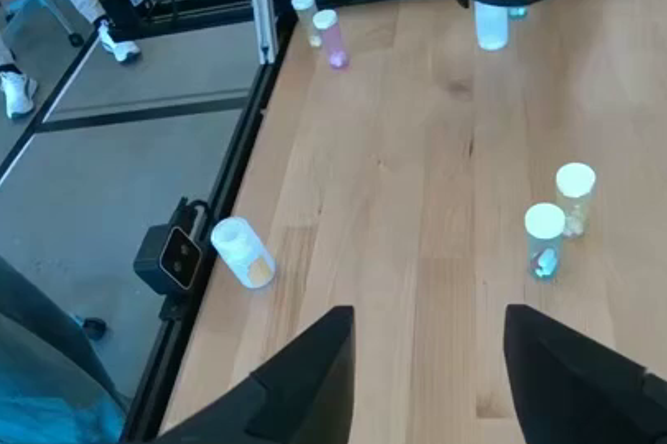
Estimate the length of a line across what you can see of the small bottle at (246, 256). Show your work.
True size: about 6.7 cm
Endpoints: (221, 221), (266, 284)
Size in the image = sqrt((266 - 221)^2 + (284 - 221)^2) = 77 px
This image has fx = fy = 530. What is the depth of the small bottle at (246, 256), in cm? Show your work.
Distance from the camera = focal length * true size / size in the image = 530 * 6.7 / 77 = 46.1 cm
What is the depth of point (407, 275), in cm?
43.6
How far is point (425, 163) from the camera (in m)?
0.507
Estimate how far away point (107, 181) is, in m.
2.011
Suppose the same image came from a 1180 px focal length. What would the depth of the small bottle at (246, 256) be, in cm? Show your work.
Distance from the camera = focal length * true size / size in the image = 1180 * 6.7 / 77 = 102.7 cm
